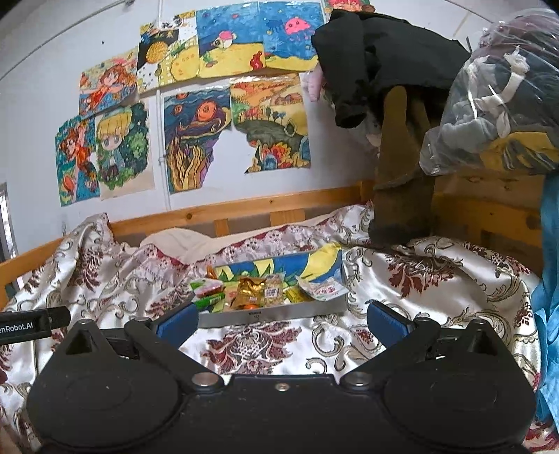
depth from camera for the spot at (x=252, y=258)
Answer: Estimated at 77.1 centimeters.
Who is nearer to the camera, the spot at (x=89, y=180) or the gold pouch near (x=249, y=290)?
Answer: It's the gold pouch near (x=249, y=290).
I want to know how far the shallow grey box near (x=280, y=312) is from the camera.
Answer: It's 45.8 centimeters away.
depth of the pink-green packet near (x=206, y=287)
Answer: 59.8 centimeters, roughly.
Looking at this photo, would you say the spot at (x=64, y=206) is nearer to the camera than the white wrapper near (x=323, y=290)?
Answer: no
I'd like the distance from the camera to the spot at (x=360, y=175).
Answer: Approximately 93.3 centimeters.
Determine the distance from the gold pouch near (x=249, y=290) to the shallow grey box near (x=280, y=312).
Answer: About 9.8 centimeters, straight-line.
